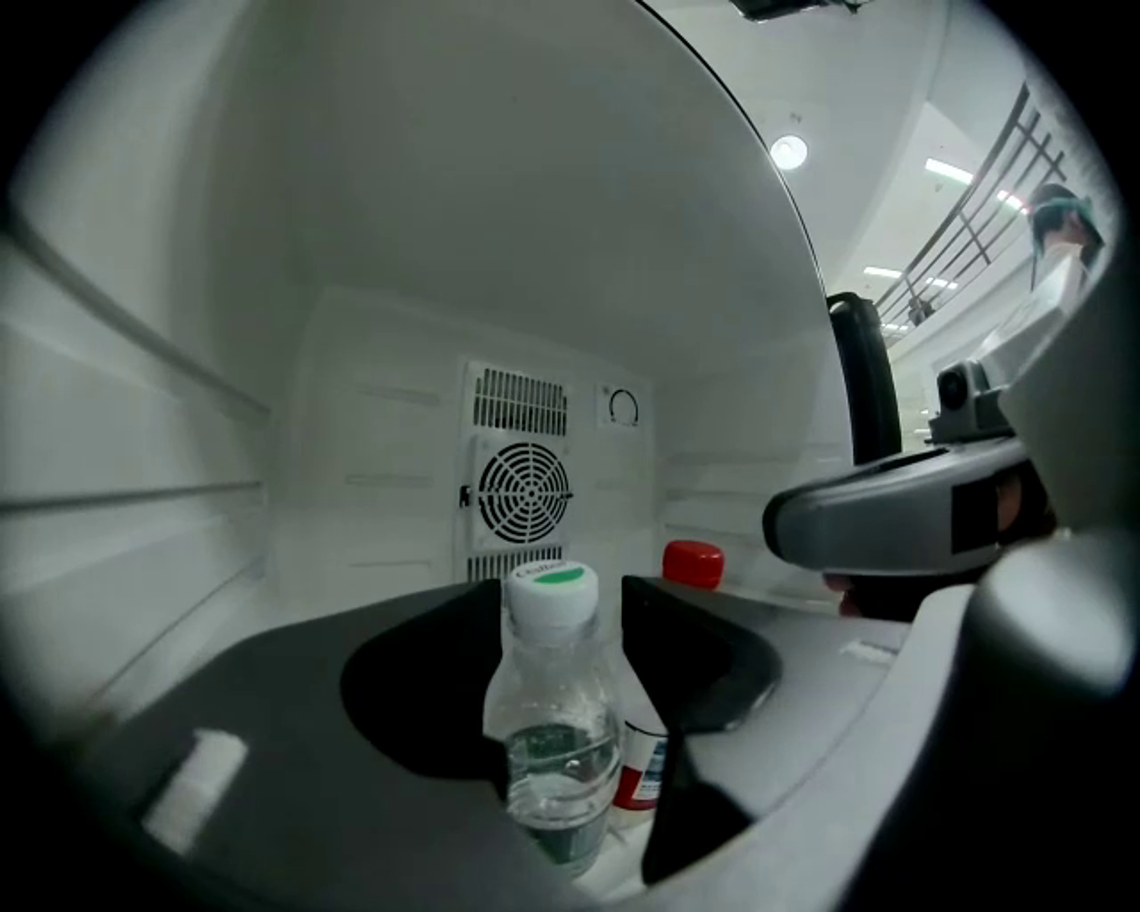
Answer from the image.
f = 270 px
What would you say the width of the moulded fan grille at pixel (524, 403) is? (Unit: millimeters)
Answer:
44 mm
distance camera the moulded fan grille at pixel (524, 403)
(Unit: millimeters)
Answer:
214 mm
